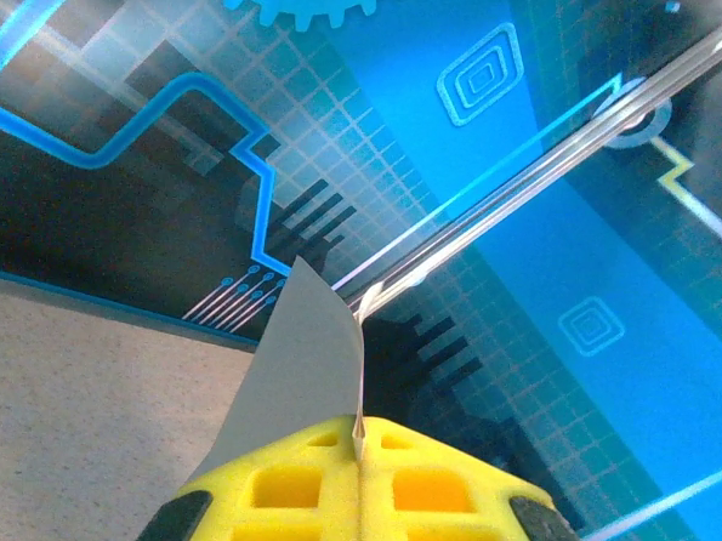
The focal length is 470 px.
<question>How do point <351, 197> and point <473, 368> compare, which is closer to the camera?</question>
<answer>point <351, 197></answer>
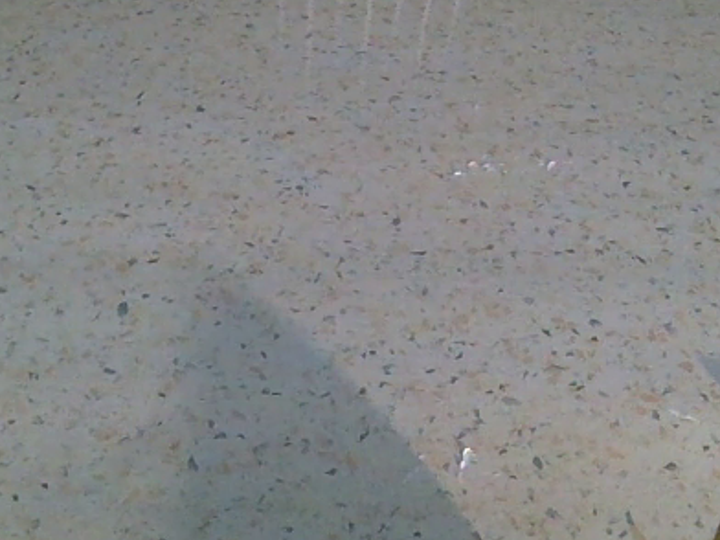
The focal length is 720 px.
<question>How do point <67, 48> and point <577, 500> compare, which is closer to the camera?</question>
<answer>point <577, 500></answer>
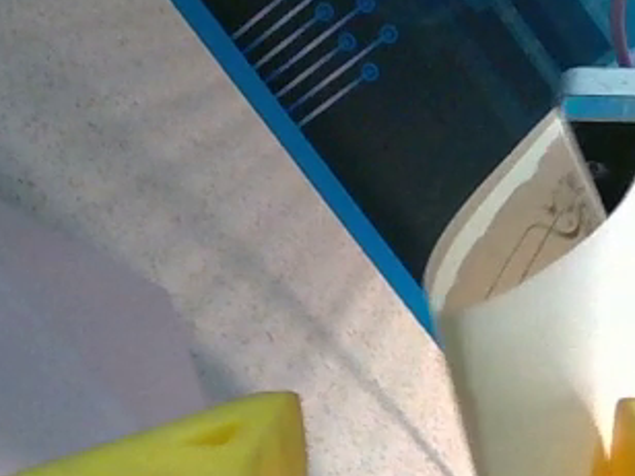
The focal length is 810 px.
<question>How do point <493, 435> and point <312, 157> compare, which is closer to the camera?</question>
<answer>point <493, 435></answer>
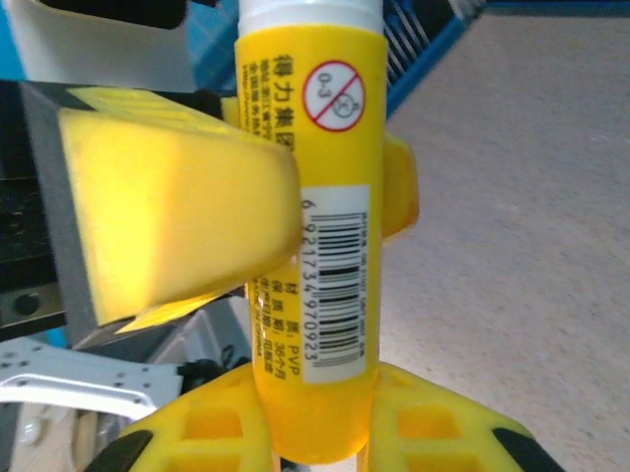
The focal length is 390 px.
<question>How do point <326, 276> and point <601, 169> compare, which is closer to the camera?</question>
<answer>point <326, 276></answer>
